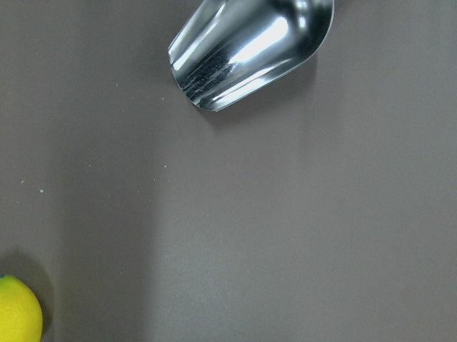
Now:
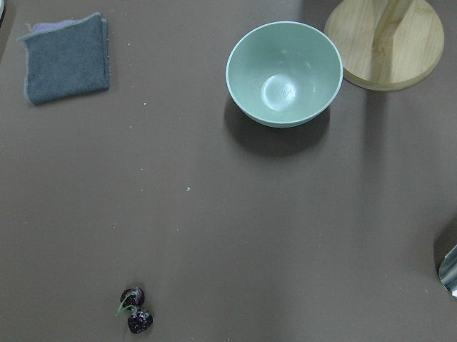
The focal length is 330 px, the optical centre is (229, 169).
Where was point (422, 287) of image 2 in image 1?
[157, 93]
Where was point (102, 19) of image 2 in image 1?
out of view
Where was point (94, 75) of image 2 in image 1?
out of view
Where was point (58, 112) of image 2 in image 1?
out of view
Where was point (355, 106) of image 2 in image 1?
out of view
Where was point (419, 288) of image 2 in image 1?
[154, 95]
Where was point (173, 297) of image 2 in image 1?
out of view
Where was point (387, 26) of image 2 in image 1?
out of view
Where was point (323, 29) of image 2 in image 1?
out of view
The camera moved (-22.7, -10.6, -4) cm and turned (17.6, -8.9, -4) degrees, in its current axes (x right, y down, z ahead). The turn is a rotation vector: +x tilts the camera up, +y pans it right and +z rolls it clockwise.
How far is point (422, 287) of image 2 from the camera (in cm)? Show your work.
Match in image 1: (157, 93)
Lens distortion: small
With the camera's turn undone = (157, 93) rotated by (-17.6, 8.9, 4) degrees = (212, 193)
Disparity in x = 212 - 422 = -210 px
Pixels from centre = 212 - 229 = -17 px
Depth = (focal length · move right - pixels from centre · move ahead) / disparity = (330 · (-22.7) - (-17) · (-4)) / (-210) = (-7491 - 68) / (-210) = -7559 / (-210) = 36.0 cm
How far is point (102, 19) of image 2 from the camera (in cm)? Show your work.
Match in image 1: out of view, so can't triangulate
Estimated depth ≈ 49.2 cm
